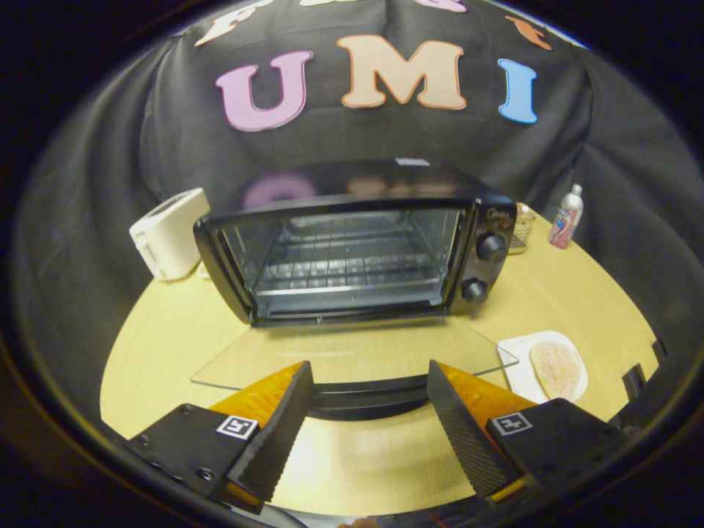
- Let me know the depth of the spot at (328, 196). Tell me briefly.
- The scene depth at the spot at (328, 196) is 0.211 m.
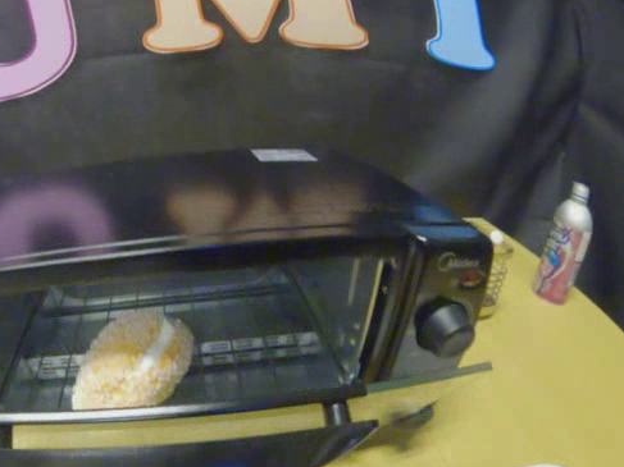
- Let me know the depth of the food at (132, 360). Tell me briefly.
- The scene depth at the food at (132, 360) is 0.188 m.
